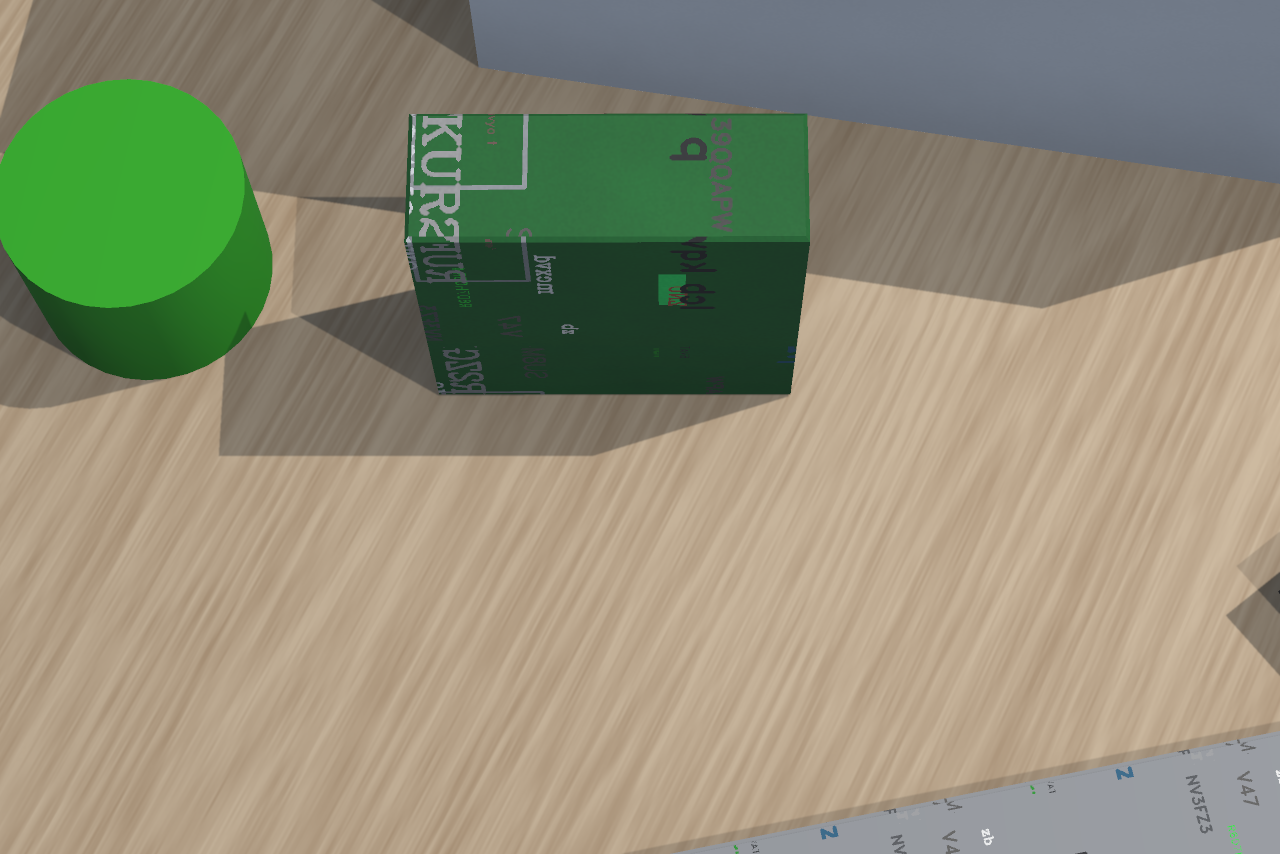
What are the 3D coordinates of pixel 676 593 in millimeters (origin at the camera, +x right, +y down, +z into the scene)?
(7, 34, 524)

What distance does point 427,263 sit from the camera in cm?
47.5

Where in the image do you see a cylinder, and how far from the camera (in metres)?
(135,228), 0.510 metres

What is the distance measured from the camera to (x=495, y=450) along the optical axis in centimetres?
53.5

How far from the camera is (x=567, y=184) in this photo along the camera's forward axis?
46.9 cm

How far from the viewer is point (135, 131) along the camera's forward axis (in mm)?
517

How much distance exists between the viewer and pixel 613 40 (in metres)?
0.544

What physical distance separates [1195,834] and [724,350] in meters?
0.130

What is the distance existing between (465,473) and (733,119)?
0.341ft

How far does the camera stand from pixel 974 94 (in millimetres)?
540

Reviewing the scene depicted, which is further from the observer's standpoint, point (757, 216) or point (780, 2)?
point (780, 2)

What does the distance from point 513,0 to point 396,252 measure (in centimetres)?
5.9

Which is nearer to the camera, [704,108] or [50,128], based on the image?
[50,128]

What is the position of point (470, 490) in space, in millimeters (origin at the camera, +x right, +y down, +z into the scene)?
(-35, 13, 532)

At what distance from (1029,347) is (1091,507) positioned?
3.7 cm

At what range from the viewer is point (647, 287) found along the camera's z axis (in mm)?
485

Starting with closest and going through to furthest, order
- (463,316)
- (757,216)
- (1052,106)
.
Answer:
(757,216)
(463,316)
(1052,106)

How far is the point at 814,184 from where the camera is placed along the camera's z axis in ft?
1.822
